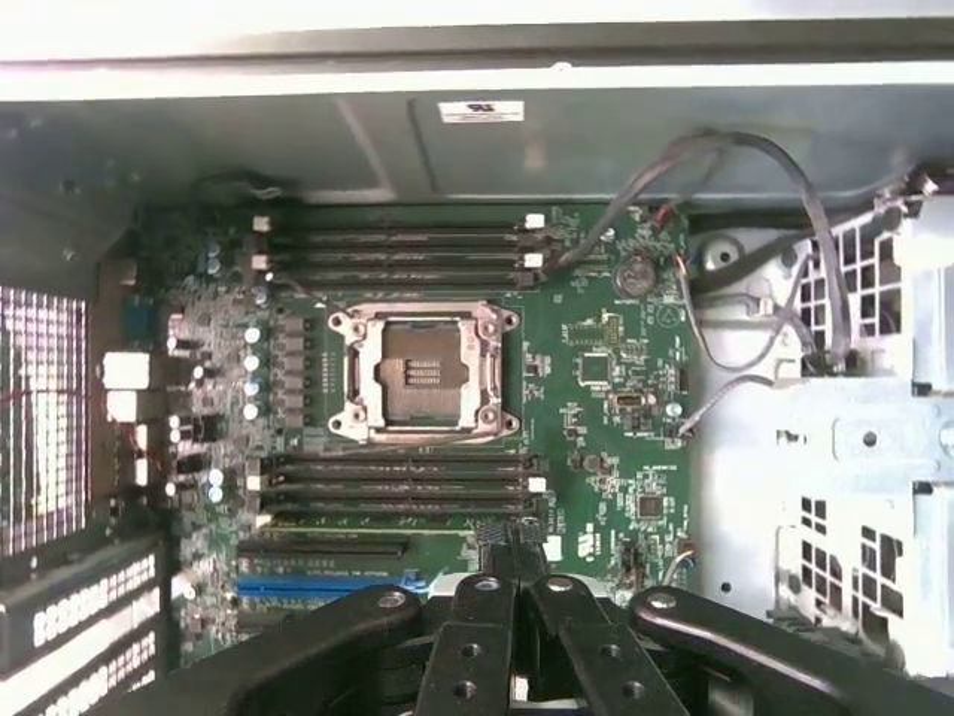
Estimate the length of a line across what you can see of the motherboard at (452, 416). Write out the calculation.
Physical size ~ 29.3 cm
Edge pixels: (157, 439), (690, 399)
Size in the image = sqrt((690 - 157)**2 + (439 - 399)**2) = 534 px
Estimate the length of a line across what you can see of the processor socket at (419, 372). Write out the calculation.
Physical size ~ 8.5 cm
Edge pixels: (345, 372), (501, 372)
Size in the image = 501 - 345 = 156 px
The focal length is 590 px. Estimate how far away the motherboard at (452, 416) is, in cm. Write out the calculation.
Depth = focal length * physical size / size in the image = 590 * 29.3 / 534 = 32.4 cm
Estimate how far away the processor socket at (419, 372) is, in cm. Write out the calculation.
Depth = focal length * physical size / size in the image = 590 * 8.5 / 156 = 32.1 cm
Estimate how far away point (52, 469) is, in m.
0.27
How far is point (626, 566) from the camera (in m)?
0.32
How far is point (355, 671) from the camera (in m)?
0.09
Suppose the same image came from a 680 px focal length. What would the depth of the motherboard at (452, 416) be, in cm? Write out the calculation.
Depth = focal length * physical size / size in the image = 680 * 29.3 / 534 = 37.3 cm
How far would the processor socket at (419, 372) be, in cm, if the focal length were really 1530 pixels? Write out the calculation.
Depth = focal length * physical size / size in the image = 1530 * 8.5 / 156 = 83.4 cm
